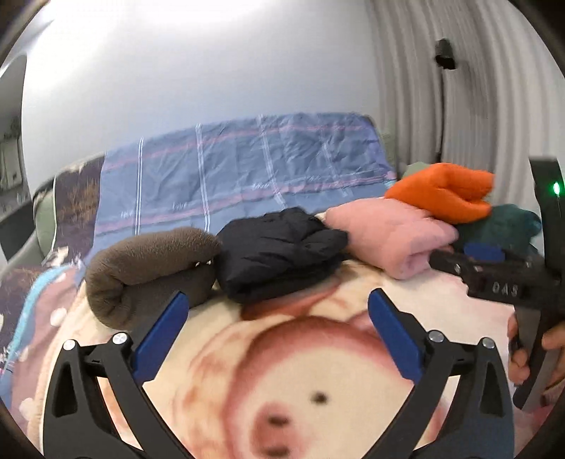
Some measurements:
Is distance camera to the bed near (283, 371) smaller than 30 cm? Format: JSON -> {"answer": true}
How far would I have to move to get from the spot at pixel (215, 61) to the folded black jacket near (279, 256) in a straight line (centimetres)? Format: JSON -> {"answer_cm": 117.6}
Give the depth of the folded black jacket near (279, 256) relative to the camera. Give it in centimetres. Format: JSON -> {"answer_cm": 34.4}
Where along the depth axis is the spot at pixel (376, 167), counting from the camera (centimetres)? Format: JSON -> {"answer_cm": 105.9}
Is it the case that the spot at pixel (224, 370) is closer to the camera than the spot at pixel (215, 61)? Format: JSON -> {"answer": true}
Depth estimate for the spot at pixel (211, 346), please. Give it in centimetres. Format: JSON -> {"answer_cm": 25.0}
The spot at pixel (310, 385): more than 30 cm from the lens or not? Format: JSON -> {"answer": false}
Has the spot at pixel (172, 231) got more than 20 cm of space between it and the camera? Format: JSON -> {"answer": true}
